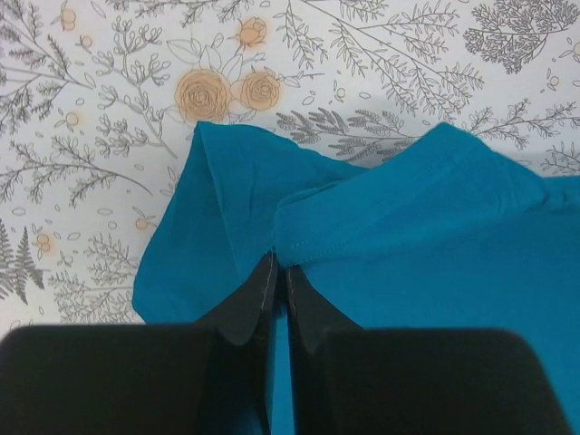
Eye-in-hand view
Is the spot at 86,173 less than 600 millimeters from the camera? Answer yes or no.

Yes.

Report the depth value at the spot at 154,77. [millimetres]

Roughly 249 millimeters.

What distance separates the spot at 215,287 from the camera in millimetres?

Roughly 250 millimeters.

